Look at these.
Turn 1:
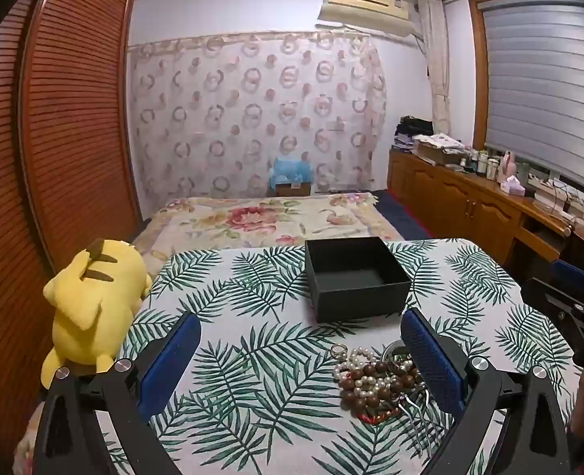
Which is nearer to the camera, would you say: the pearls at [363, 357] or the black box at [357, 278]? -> pearls
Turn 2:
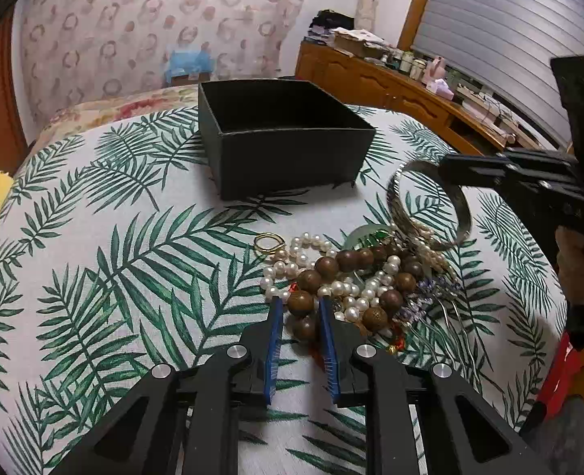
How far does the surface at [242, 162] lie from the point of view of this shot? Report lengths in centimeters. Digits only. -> 16
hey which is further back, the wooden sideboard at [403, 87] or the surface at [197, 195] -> wooden sideboard at [403, 87]
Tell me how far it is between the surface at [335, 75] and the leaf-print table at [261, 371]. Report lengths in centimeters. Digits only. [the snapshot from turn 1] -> 229
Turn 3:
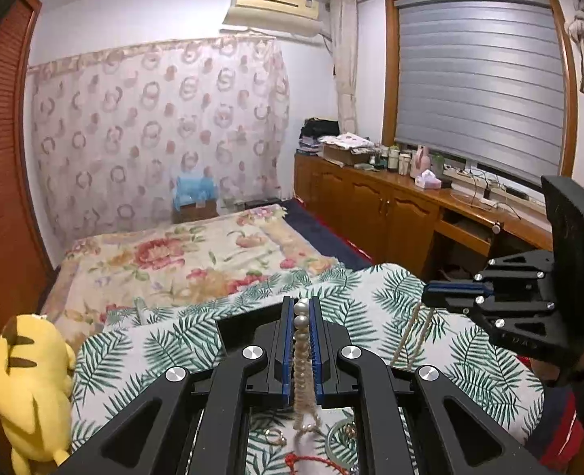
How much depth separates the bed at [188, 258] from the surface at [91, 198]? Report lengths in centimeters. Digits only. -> 46
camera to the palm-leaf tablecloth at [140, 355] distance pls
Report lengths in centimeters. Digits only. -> 30
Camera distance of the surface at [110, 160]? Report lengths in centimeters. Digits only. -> 152
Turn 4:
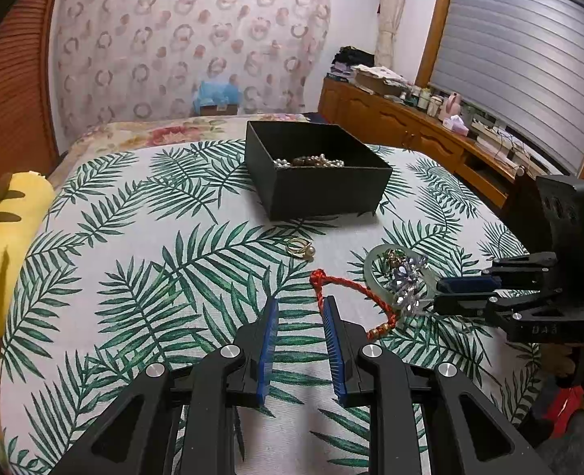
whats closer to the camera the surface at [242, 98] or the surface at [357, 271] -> surface at [357, 271]
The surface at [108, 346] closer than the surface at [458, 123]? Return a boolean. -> true
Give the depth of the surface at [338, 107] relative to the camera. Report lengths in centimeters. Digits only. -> 194
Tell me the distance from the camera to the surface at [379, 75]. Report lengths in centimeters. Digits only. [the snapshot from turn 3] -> 171
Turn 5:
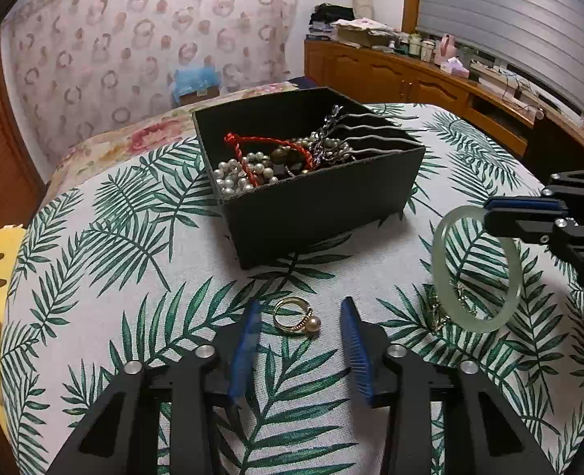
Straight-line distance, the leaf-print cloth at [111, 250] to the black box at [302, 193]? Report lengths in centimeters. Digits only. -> 15
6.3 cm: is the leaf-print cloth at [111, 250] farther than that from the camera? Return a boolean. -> true
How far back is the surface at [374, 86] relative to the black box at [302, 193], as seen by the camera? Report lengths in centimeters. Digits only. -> 124
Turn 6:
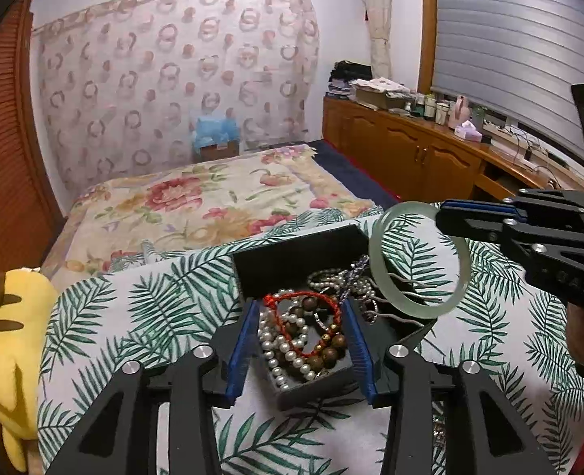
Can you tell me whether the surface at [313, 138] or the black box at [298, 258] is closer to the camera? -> black box at [298, 258]
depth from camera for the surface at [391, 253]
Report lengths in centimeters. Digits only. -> 30
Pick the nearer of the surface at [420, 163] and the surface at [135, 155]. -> surface at [420, 163]
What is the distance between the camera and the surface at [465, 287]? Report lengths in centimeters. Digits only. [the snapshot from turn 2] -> 17
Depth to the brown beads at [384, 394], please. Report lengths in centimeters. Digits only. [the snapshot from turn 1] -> 19
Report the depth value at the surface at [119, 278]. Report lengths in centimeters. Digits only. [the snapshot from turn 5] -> 14
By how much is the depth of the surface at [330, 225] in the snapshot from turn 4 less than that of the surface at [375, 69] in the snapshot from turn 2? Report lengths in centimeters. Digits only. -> 103
